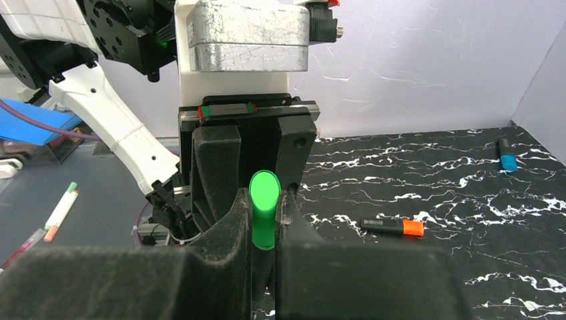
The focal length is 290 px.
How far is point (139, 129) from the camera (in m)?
0.419
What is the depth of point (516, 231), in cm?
48.1
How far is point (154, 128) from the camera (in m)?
0.735
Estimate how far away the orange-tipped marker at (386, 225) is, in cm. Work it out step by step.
Physical span ≈ 10.3 cm
Opposite edges: (360, 223), (423, 229)
Span in pixels = √((423 - 360)² + (229 - 223)²) = 63 px
Depth = focal length × physical span / span in pixels = 290 × 10.3 / 63 = 47.4 cm
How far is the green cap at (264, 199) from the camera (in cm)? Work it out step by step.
Physical span ≈ 3.7 cm
Opposite edges: (264, 171), (264, 250)
Span in pixels = 250 - 171 = 79 px
Depth = focal length × physical span / span in pixels = 290 × 3.7 / 79 = 13.6 cm
